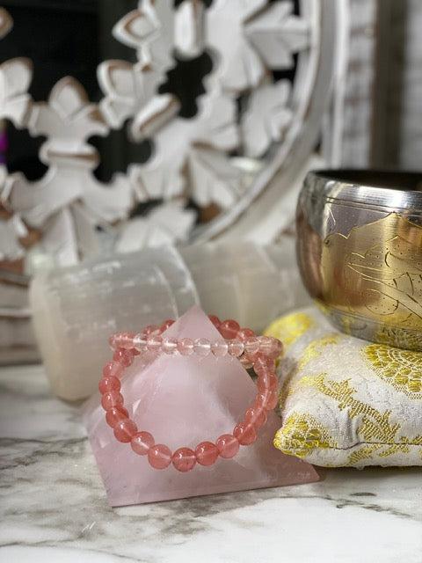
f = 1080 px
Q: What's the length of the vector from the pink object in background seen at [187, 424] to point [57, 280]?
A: 4.5 inches
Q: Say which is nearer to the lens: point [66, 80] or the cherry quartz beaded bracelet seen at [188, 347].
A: the cherry quartz beaded bracelet seen at [188, 347]
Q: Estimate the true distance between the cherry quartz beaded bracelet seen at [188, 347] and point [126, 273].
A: 3.6 inches
